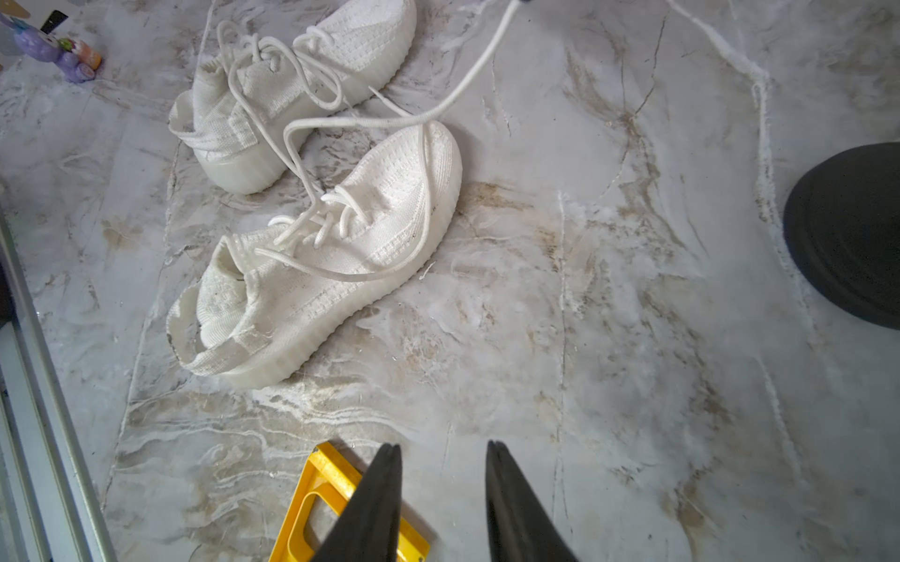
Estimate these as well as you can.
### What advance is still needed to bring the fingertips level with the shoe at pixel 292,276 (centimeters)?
12.0 centimeters

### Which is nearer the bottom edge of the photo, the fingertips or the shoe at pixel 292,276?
the fingertips

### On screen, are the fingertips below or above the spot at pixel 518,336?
below

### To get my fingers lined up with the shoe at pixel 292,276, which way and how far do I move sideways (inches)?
left 3.9 inches

